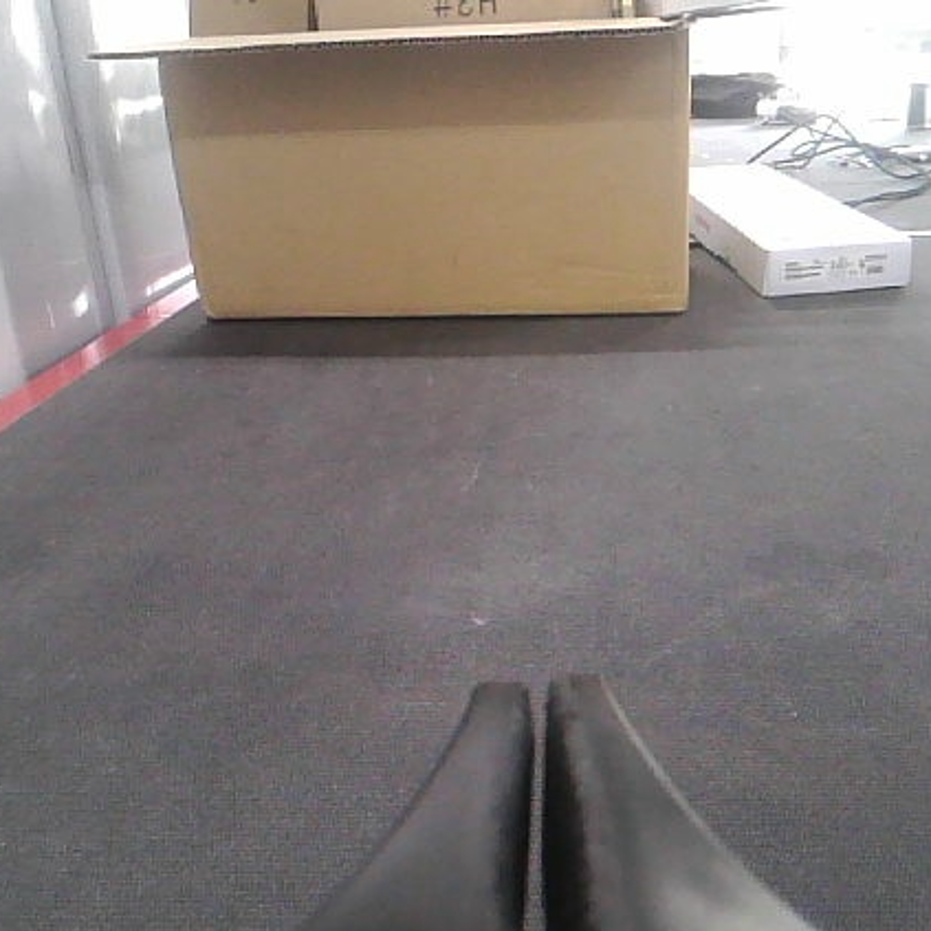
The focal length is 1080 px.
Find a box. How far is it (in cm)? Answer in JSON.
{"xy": [465, 170], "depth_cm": 94.2}
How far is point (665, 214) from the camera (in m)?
0.94
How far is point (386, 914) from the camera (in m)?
0.08
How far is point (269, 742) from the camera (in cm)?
41.6
